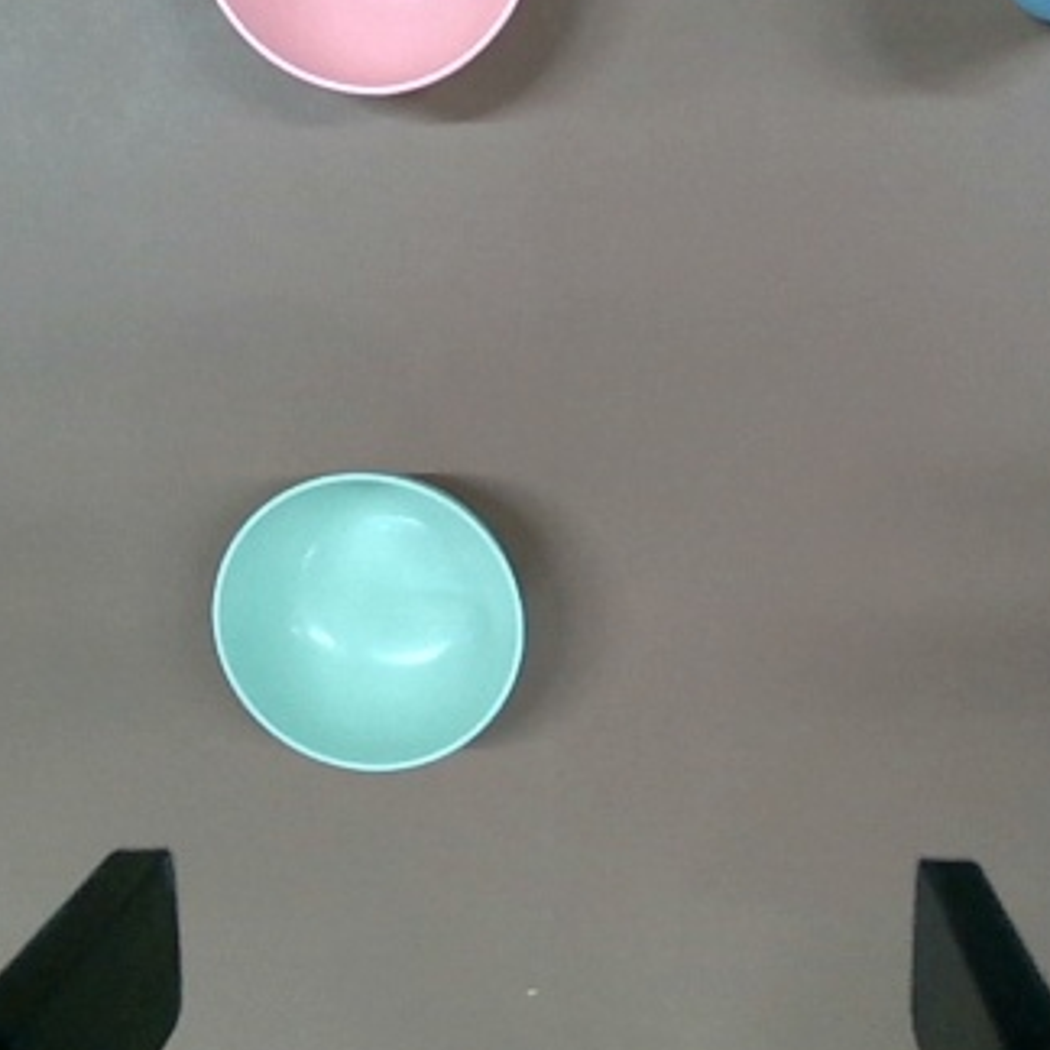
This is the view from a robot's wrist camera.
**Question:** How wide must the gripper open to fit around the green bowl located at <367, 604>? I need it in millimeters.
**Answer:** 136 millimeters

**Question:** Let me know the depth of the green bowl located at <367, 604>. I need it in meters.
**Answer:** 0.589 meters

